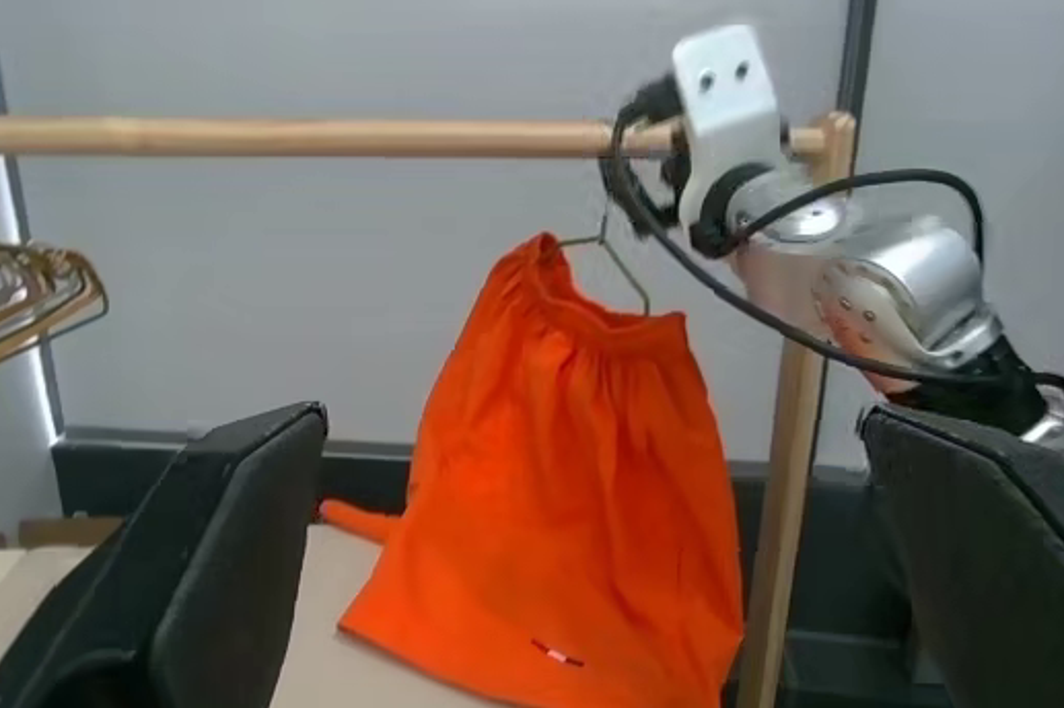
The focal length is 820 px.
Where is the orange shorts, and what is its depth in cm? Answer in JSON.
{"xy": [566, 490], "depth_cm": 59.0}
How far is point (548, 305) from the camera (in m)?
0.582
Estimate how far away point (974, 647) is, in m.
0.082
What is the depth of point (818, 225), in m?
0.365
